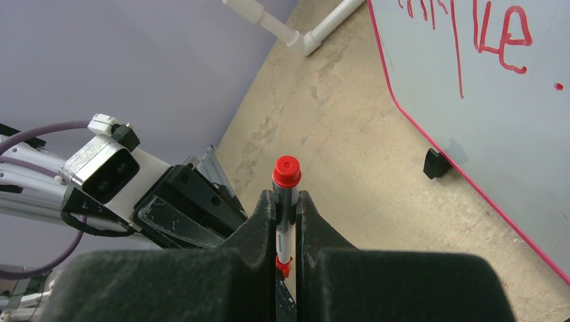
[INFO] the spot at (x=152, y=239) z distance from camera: 25 centimeters
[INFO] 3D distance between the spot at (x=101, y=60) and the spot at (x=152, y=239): 57 centimeters
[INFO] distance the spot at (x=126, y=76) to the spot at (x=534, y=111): 75 centimeters
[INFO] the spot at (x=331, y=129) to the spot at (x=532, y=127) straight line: 31 centimeters
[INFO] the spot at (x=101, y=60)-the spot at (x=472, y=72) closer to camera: the spot at (x=472, y=72)
